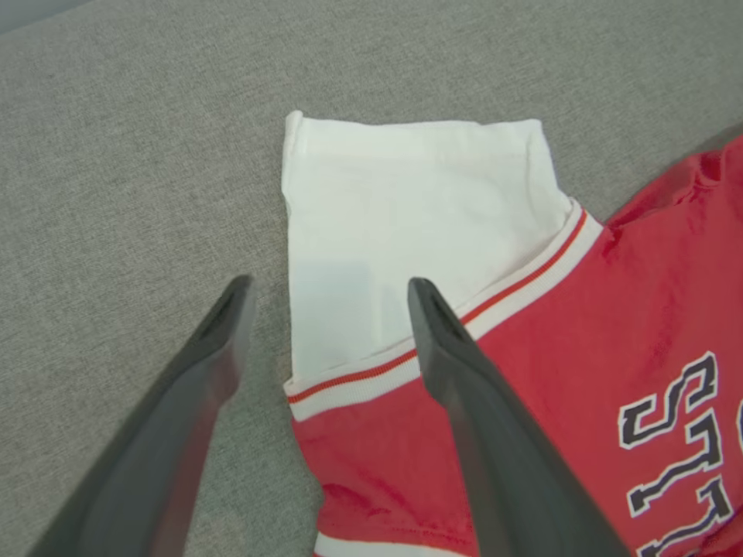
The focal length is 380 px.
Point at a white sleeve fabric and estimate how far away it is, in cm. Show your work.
Pixel: (429, 199)
Edge pixels: (289, 247), (558, 232)
Size in the image = √((558 - 289)² + (247 - 232)²) = 269 px
Actual size ≈ 12.6 cm
Distance = focal length × actual size / size in the image = 380 × 12.6 / 269 = 17.8 cm
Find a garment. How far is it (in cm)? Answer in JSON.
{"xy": [639, 318], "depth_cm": 18.0}
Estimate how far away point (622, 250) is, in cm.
18.3
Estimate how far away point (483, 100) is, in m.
0.195
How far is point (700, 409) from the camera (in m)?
0.178
